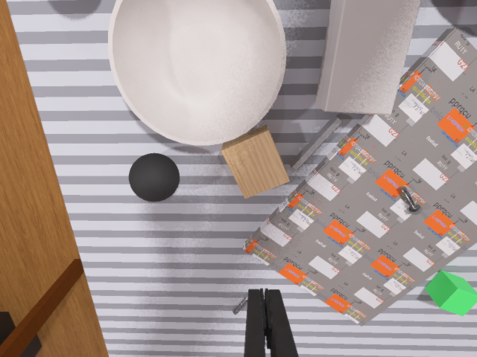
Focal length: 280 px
Up or down in my own frame, to aim at the ball?
=> up
Up or down in my own frame, to aim at the bowl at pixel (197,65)?
=> up
Up or down in my own frame, to aim at the spot at pixel (98,37)?
=> up
Up or down in my own frame, to aim at the bolt near (241,306)?
=> down
Up or down in my own frame, to aim at the block near (255,162)?
=> up
